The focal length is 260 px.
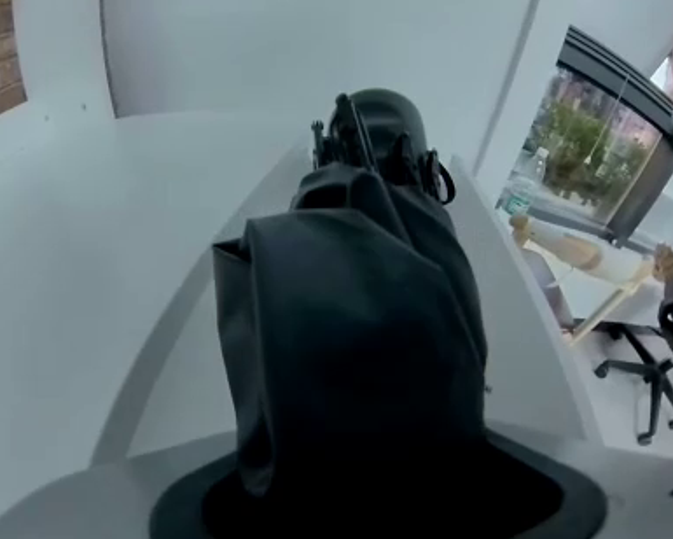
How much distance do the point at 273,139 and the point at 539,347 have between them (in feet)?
0.92

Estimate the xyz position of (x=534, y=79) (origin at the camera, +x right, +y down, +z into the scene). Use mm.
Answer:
(454, -480, 460)

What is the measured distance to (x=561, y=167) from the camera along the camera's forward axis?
1104mm

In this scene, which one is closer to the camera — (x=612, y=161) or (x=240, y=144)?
(x=240, y=144)

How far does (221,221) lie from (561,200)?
1.53 meters

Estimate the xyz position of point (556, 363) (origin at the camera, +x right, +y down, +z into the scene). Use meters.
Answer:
(0.118, 0.050, 0.107)

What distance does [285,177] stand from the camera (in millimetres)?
215

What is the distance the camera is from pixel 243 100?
601 millimetres

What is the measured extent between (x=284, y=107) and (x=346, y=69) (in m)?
0.17

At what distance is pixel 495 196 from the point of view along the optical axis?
689 millimetres

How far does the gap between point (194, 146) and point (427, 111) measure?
1.822 ft

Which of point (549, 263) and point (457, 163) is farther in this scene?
point (549, 263)

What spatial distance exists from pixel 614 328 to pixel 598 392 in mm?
494

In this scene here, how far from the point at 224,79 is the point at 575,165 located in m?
1.61

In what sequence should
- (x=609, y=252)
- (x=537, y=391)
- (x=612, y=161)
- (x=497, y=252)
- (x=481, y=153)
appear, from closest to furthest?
(x=537, y=391)
(x=497, y=252)
(x=609, y=252)
(x=481, y=153)
(x=612, y=161)

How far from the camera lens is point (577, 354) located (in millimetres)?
857

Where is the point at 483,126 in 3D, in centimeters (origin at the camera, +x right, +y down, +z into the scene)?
(36.2, -37.7, 57.2)

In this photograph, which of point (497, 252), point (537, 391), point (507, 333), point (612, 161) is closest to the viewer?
point (537, 391)

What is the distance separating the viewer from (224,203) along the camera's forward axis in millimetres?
155

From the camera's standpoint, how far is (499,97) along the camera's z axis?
20.34 inches

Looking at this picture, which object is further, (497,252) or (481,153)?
(481,153)

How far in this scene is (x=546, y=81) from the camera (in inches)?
17.87

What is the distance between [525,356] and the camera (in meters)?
0.13
